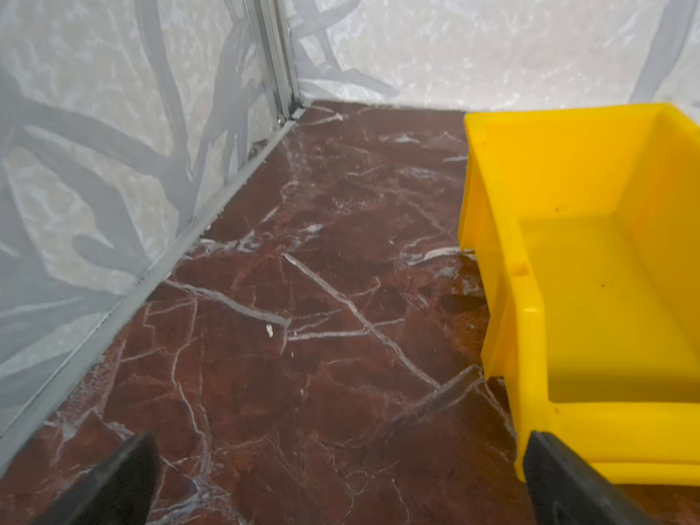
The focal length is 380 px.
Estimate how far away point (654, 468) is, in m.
0.144
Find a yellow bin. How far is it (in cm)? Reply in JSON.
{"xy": [688, 333], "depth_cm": 21.0}
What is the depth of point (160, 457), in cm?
19.5
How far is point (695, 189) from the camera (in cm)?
20.3
